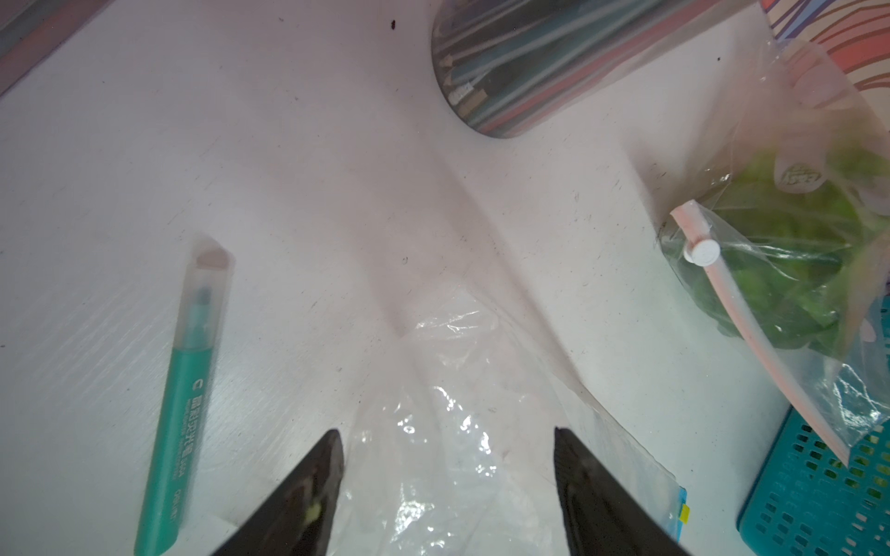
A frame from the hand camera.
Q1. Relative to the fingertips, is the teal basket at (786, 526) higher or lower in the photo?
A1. Lower

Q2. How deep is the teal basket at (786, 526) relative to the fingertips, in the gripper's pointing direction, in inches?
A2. 3.8 inches

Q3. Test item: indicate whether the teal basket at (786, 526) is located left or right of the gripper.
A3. Right

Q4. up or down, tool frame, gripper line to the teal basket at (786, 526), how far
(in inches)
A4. Down by 9.6 inches

